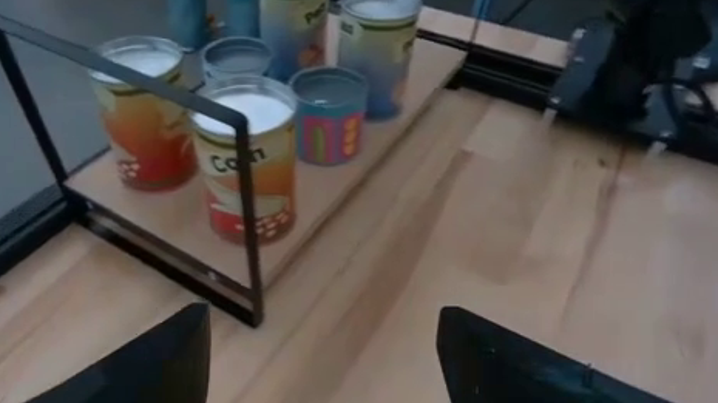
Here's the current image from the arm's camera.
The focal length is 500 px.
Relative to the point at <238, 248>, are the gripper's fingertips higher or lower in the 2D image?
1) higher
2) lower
2) lower
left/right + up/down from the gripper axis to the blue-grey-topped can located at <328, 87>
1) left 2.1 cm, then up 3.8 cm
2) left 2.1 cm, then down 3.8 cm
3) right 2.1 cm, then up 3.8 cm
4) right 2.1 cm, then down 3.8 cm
3) right 2.1 cm, then up 3.8 cm
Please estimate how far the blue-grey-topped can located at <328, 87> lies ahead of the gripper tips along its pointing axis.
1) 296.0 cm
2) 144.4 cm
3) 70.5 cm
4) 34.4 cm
4) 34.4 cm
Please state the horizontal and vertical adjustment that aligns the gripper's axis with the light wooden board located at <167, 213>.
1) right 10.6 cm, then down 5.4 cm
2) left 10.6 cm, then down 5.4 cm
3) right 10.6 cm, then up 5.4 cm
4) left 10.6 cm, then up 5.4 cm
2) left 10.6 cm, then down 5.4 cm
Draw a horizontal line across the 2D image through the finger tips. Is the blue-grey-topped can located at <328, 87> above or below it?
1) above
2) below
1) above
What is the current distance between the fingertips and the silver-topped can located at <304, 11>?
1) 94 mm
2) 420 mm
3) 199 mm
2) 420 mm
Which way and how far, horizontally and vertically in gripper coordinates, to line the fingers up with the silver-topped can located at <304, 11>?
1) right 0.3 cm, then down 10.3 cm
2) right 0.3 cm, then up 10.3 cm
2) right 0.3 cm, then up 10.3 cm
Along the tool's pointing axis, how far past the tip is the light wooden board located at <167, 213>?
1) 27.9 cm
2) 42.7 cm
1) 27.9 cm
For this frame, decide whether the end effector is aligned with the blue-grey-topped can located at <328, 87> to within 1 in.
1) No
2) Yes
1) No
